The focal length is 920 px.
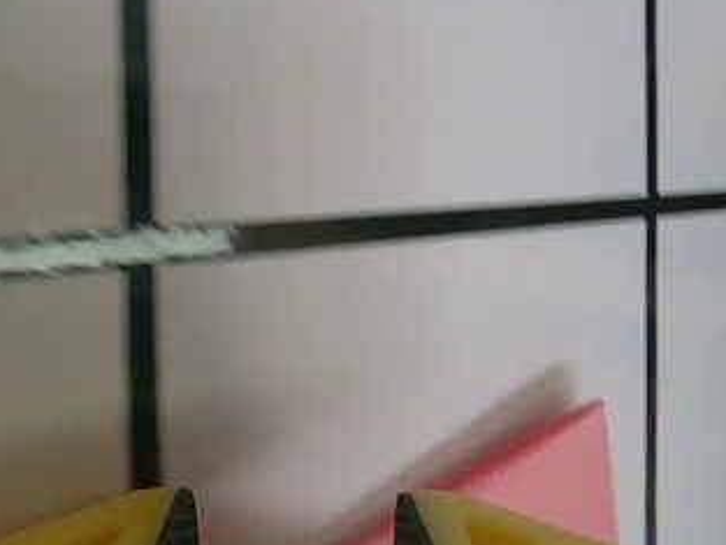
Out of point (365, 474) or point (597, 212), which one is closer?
point (365, 474)

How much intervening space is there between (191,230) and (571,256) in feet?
0.231

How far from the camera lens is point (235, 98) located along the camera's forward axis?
10.0cm

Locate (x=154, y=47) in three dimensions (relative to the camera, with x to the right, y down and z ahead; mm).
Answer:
(-22, -23, 92)

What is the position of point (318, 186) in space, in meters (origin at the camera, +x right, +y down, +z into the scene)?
(-0.005, -0.010, 0.109)

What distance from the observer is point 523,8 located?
0.134 m

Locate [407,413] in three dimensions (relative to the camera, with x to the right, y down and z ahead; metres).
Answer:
(0.006, 0.018, 0.123)

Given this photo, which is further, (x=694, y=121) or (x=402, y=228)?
(x=694, y=121)

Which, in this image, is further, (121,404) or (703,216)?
(703,216)

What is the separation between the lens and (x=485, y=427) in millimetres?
134

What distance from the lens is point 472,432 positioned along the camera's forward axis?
13.2 centimetres

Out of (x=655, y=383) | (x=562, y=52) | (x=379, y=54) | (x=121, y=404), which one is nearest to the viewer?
(x=121, y=404)

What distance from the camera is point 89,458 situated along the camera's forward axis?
0.091 metres

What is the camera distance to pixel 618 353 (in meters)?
0.157

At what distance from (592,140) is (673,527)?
74 mm

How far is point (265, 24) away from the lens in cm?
10.2

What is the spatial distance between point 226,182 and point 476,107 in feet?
0.143

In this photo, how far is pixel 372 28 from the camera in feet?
0.370

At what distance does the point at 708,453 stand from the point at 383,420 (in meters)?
0.088

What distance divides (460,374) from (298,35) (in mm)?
52

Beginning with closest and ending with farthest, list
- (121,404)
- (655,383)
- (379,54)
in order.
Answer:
(121,404)
(379,54)
(655,383)

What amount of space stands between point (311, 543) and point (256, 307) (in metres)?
0.030

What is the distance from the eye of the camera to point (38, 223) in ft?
0.279
